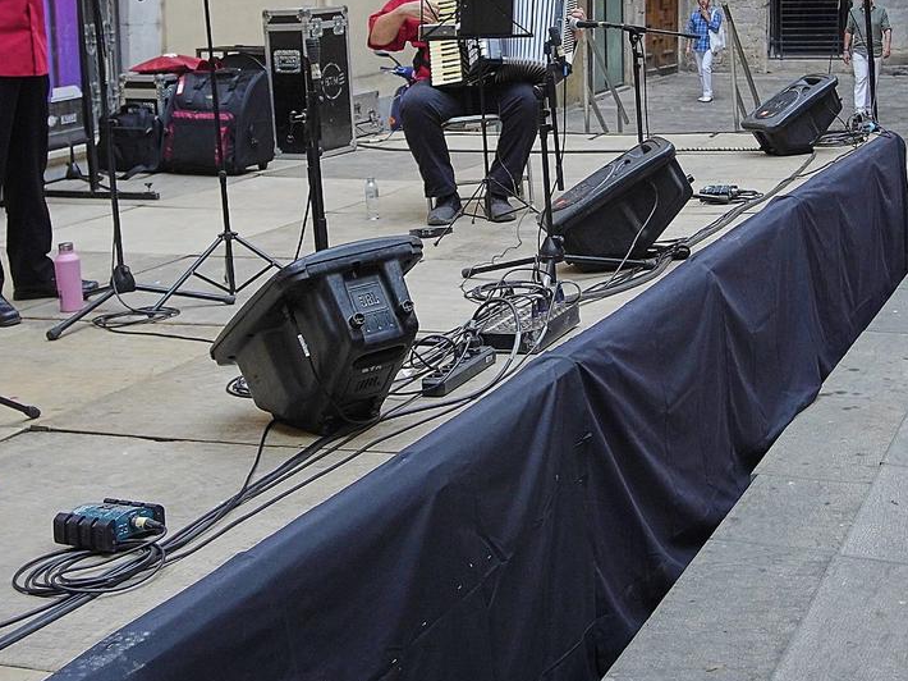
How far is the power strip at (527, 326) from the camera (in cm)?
412.1
